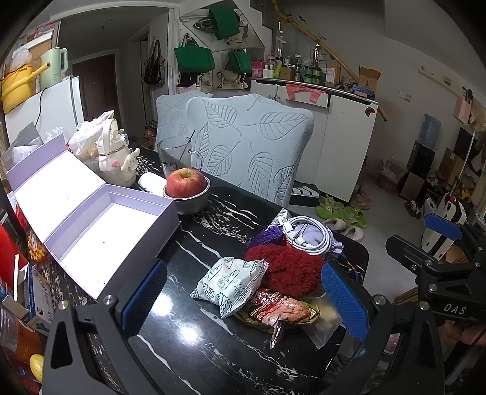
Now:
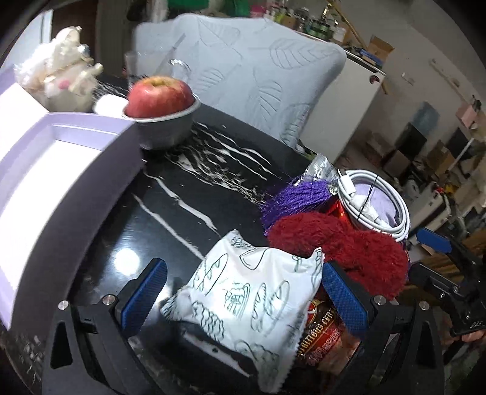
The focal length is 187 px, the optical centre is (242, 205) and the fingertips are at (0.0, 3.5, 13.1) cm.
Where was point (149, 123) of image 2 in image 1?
[181, 200]
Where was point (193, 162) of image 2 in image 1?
[209, 221]
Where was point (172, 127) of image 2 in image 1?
[195, 202]
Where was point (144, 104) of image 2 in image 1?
[177, 190]
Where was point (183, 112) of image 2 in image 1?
[200, 193]
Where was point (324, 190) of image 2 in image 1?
[280, 231]
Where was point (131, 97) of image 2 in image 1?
[168, 183]
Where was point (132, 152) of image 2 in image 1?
[173, 217]
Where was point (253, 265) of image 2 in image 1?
[229, 266]
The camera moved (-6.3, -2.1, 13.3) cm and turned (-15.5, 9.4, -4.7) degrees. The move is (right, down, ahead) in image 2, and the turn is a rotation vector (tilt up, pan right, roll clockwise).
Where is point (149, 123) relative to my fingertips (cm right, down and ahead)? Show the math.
Match in image 1: (181, 200)
Lens distortion: too large to triangulate
Estimated depth ~ 15.8 cm
Right of the camera ~ -9.3 cm
Down from the camera ~ -8.3 cm
From the fingertips = (right, down, depth) - fingertips = (-9.3, -8.3, 15.8) - (0.0, 3.5, 13.1) = (-9.3, -11.8, 2.7) cm
Is that point where the fingertips would close? no
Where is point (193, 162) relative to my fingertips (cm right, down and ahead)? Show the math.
Match in image 1: (209, 221)
Lens distortion: too large to triangulate
Estimated depth ~ 20.8 cm
Right of the camera ~ -5.7 cm
Down from the camera ~ -5.1 cm
From the fingertips = (right, down, depth) - fingertips = (-5.7, -5.1, 20.8) - (0.0, 3.5, 13.1) = (-5.7, -8.6, 7.7) cm
Is that point where the fingertips would close? no
